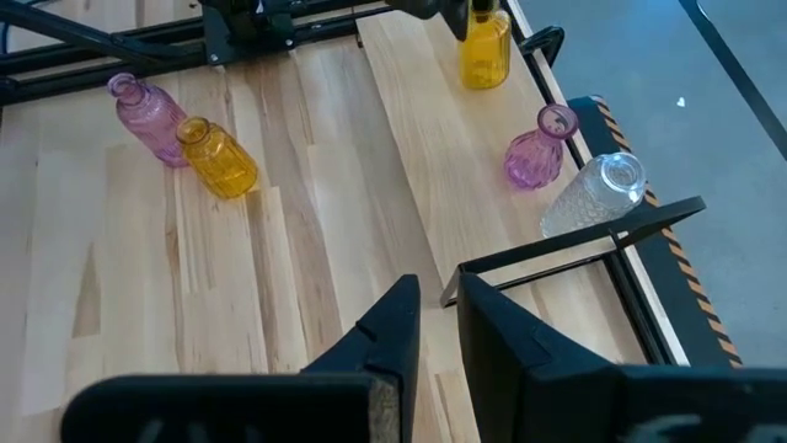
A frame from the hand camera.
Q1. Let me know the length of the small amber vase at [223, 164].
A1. 110 millimeters

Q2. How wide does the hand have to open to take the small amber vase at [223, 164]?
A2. 55 millimeters

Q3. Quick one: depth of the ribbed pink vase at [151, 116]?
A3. 445 millimeters

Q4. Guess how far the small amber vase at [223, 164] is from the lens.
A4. 453 millimeters

